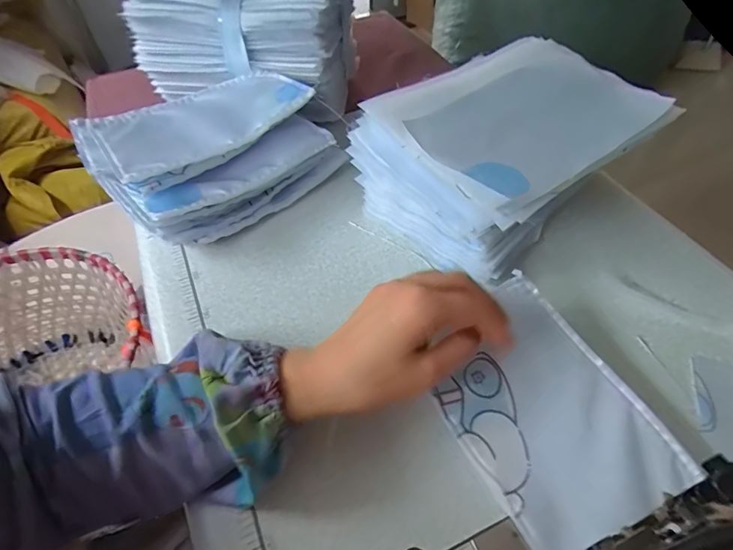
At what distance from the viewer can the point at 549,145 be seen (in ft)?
1.203

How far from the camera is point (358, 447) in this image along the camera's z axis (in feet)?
1.068

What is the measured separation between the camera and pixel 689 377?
355mm

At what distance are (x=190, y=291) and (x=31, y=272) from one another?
0.574 m

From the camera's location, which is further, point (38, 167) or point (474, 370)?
point (38, 167)

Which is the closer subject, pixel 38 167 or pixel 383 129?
pixel 383 129

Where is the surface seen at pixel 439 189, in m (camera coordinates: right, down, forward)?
(0.060, -0.070, 0.368)

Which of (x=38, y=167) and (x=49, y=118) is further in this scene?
(x=49, y=118)

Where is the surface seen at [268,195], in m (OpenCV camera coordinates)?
(-0.105, -0.086, 0.485)

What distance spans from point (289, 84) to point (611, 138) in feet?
1.058

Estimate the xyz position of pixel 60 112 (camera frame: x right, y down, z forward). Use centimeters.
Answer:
(-104.0, -55.1, 152.8)

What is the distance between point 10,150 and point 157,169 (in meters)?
1.320

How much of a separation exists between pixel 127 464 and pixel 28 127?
1.502 meters

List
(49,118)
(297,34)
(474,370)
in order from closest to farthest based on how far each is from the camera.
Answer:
1. (474,370)
2. (297,34)
3. (49,118)

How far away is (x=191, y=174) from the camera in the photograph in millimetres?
432

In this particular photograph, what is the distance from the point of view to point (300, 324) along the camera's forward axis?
1.318ft

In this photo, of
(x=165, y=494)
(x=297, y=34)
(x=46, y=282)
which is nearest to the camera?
(x=165, y=494)

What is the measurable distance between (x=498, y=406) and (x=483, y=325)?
0.215 ft

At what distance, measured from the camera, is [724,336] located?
373mm

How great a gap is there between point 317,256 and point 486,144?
0.622ft

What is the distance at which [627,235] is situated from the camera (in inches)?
17.72

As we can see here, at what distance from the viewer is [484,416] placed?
1.086ft

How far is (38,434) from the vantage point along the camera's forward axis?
0.290 meters
